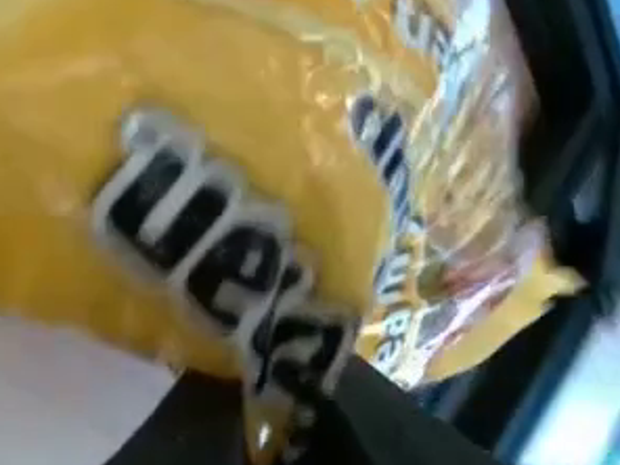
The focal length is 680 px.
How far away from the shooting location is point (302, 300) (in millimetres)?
89

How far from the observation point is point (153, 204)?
0.284ft

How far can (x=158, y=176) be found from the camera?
8.7 centimetres

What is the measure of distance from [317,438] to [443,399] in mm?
161

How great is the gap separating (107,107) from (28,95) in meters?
0.01

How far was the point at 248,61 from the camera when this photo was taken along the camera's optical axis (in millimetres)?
95

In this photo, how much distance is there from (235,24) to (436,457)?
6.3 centimetres

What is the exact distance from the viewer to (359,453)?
0.222 feet

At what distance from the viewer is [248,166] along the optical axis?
0.294 feet

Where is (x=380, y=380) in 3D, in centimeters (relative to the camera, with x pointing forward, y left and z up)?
(8.7, -0.8, -1.9)

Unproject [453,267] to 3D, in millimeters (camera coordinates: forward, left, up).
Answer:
(141, -27, -7)

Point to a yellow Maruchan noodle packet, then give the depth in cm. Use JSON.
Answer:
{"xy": [145, 153], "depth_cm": 8.8}

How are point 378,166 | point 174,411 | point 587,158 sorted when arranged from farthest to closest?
point 587,158 → point 378,166 → point 174,411

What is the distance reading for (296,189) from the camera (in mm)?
90

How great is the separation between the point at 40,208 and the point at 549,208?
19.3 centimetres

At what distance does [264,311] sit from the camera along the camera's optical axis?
0.289 feet

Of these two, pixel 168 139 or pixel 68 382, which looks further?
pixel 68 382

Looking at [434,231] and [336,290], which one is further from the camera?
[434,231]
